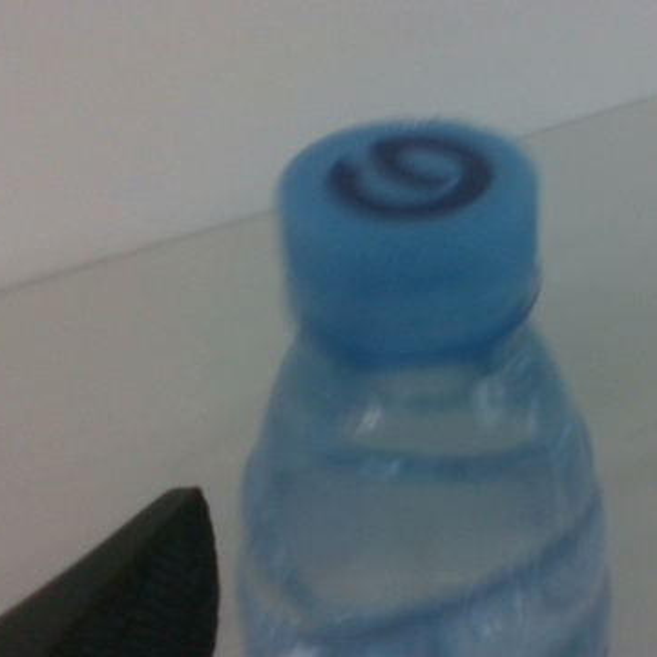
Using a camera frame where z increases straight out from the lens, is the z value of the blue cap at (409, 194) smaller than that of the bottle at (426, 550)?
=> no
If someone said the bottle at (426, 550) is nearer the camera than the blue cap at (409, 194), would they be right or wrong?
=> right
